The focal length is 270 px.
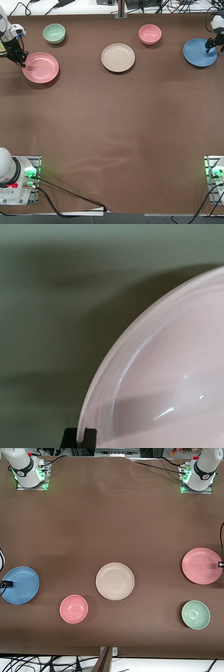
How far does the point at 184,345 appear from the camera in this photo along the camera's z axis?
173 mm

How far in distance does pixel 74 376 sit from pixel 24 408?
4.9cm

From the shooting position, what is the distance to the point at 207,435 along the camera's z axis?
0.208 meters

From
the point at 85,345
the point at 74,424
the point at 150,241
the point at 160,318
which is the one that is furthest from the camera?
the point at 74,424

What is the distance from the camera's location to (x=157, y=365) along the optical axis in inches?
6.88

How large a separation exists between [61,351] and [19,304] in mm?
44

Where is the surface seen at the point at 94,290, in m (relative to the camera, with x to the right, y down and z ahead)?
(-0.012, -0.031, 0.181)

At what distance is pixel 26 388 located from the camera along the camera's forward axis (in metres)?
0.201

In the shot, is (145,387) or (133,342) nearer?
(133,342)

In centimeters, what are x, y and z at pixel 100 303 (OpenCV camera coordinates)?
(-0.8, -2.2, 18.5)

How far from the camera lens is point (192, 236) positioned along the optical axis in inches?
6.97

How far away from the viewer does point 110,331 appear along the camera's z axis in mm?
194

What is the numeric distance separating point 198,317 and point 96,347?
7.3 centimetres

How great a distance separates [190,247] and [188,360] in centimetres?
7.4

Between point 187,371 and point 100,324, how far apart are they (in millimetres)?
68

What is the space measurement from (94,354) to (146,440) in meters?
0.073

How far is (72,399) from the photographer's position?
0.211 m

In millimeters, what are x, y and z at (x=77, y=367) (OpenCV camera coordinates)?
(-26, 24, 201)

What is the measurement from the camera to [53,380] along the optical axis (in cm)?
20.2

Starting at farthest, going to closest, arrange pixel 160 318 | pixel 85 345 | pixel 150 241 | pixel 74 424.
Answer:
pixel 74 424, pixel 85 345, pixel 150 241, pixel 160 318

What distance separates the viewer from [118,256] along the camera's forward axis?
175 millimetres

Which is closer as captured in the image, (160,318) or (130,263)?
(160,318)
